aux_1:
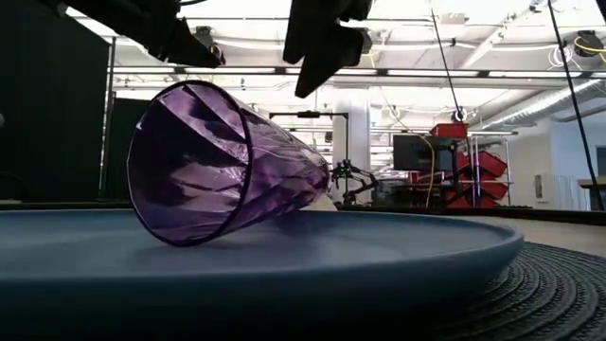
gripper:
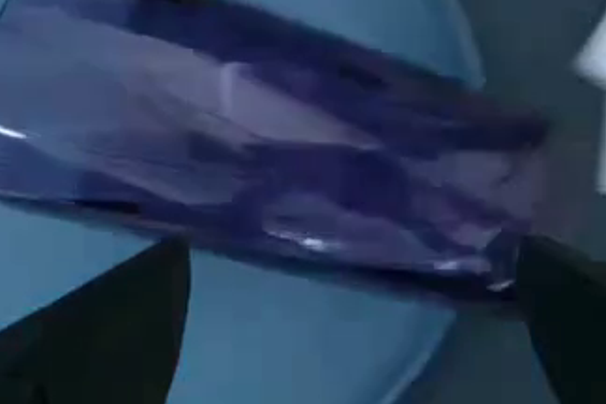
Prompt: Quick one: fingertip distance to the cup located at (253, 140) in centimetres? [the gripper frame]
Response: about 7.3 centimeters

